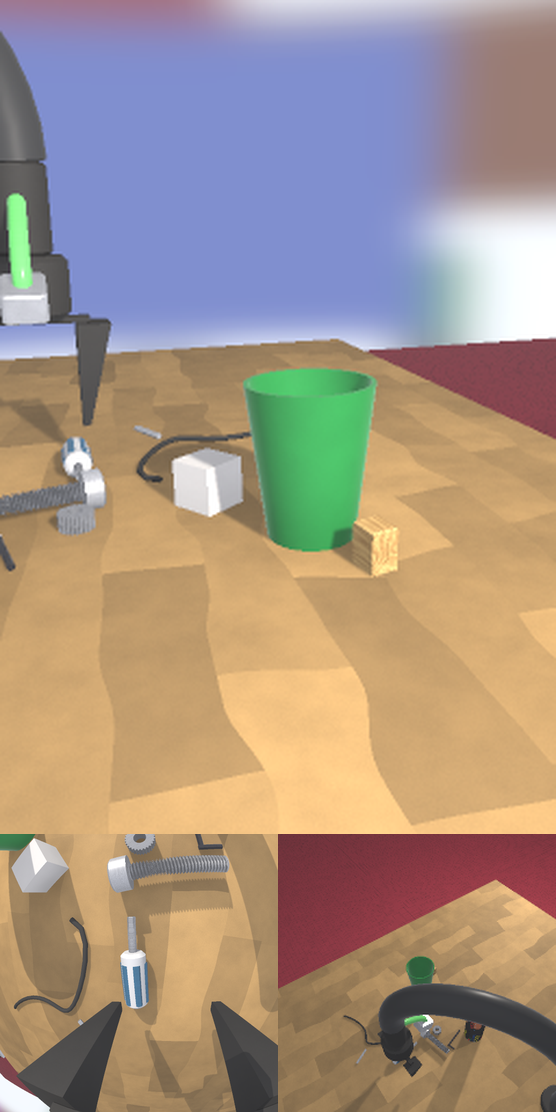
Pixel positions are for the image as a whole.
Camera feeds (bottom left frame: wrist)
The Euclidean distance from the gripper fingertips to the gear near [140, 846] is 137 millimeters.
For the fingers to point right at the screwdriver near [134, 971], the wrist-cam view says move up.
The distance from the fingertips to the bolt near [129, 872] is 112 millimeters.
The left-right offset of the screwdriver near [134, 971] with respect to the end effector is 27 millimeters to the left.
